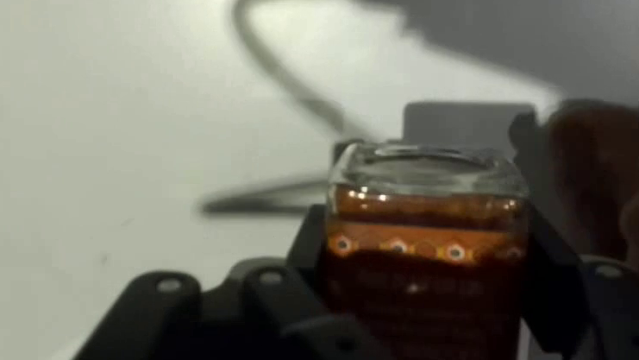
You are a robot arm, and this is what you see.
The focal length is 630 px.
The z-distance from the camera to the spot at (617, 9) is 22.8 centimetres.
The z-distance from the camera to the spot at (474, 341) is 14.1 centimetres.
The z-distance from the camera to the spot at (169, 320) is 10.9 centimetres.
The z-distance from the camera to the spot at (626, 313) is 10.8 centimetres.
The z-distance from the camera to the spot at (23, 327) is 30.2 centimetres.
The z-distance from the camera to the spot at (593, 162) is 22.4 centimetres.
